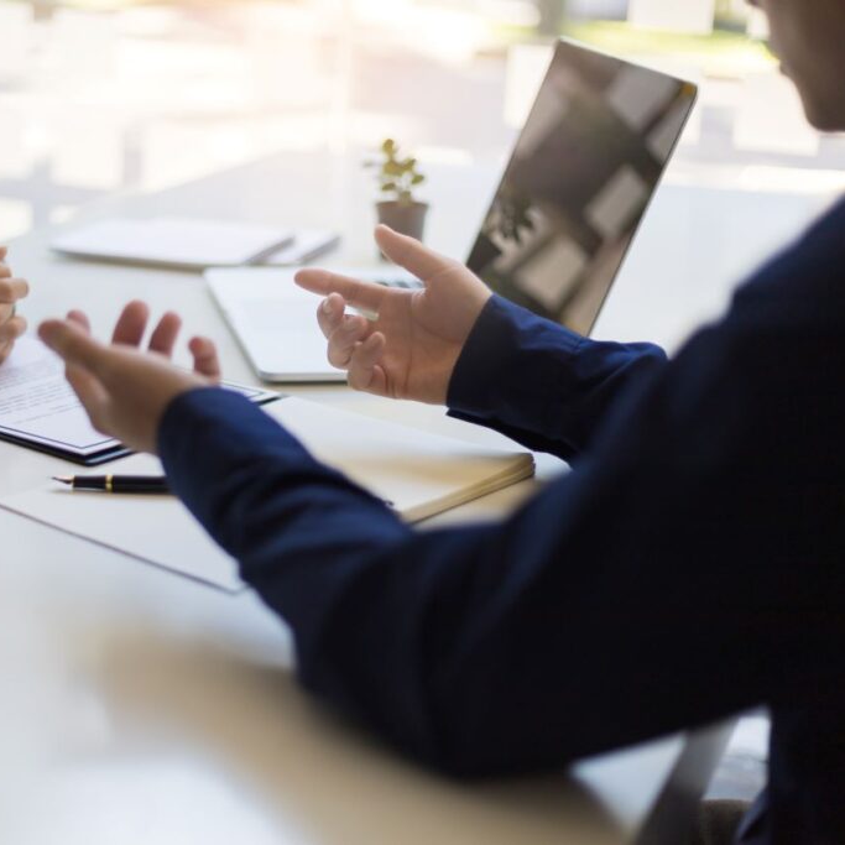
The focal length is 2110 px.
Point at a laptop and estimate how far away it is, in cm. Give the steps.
Pixel: (526, 215)
Edges: (253, 364), (697, 98)
Size in the image = sqrt((697 - 253)^2 + (364 - 98)^2) = 518 px
Actual size ≈ 43.8 cm
Distance = focal length * actual size / size in the image = 2110 * 43.8 / 518 = 178.4 cm
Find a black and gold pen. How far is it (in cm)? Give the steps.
Pixel: (116, 483)
Edges: (53, 479), (170, 488)
Size in the image = sqrt((170 - 53)^2 + (488 - 479)^2) = 117 px
Actual size ≈ 7.9 cm
Distance = focal length * actual size / size in the image = 2110 * 7.9 / 117 = 142.5 cm
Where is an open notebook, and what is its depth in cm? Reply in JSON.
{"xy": [329, 438], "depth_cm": 151.6}
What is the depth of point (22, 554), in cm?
133.3
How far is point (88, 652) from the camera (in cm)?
122.4
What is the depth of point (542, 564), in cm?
105.4
